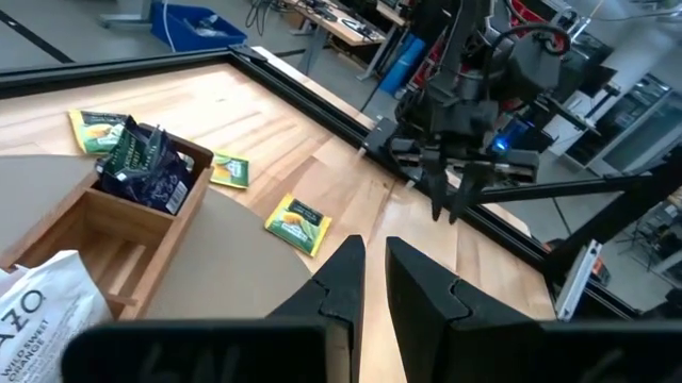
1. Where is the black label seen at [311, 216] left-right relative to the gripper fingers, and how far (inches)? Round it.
About 2 in to the left, I think.
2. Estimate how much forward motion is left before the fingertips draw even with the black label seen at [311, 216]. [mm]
Approx. 299 mm.
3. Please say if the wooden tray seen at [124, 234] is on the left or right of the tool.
left
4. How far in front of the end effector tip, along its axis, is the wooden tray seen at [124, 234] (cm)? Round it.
Looks like 15 cm.
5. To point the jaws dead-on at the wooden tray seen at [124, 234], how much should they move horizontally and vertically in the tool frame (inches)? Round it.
It's 7 in to the left and 3 in down.
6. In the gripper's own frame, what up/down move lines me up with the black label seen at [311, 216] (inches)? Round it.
The up/down move of the end effector in its own frame that lines it up with the black label seen at [311, 216] is 5 in down.
